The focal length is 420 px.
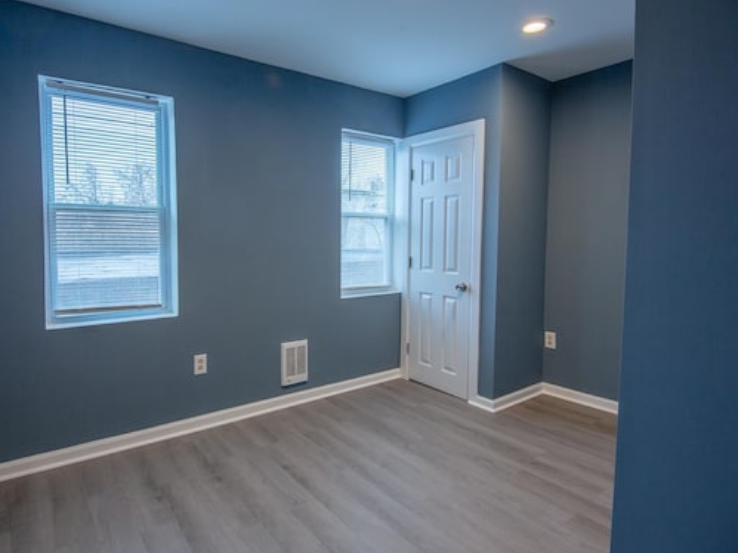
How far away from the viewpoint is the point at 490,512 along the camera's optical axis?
7.01 ft

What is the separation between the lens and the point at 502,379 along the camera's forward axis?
341 centimetres

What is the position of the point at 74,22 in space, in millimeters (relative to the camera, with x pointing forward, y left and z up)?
(2199, 1669, 1439)

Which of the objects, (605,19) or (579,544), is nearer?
(579,544)

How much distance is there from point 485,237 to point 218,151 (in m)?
2.06

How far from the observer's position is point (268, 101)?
301cm

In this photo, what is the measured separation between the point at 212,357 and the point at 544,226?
2848mm

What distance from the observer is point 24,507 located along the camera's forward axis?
1923mm

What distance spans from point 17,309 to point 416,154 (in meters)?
3.10

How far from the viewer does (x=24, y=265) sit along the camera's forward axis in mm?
2121

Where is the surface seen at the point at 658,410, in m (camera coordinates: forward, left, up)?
(1.04, -0.65, -0.30)

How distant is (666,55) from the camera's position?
1.00 metres

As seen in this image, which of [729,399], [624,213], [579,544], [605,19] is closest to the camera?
[729,399]

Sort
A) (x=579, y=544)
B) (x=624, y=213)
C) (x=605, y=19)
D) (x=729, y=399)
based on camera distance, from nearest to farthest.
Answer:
(x=729, y=399) → (x=579, y=544) → (x=605, y=19) → (x=624, y=213)

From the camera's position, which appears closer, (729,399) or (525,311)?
(729,399)

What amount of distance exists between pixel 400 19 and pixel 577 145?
6.15 feet

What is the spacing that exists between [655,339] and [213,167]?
259 cm

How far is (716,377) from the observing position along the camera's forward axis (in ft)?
3.16

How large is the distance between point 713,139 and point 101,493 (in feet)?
9.03

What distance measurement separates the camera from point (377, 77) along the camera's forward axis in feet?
10.9

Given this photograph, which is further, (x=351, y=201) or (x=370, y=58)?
(x=351, y=201)

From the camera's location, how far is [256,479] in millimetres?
2288

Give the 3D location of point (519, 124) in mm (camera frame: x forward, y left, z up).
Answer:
(3326, -1136, 1164)
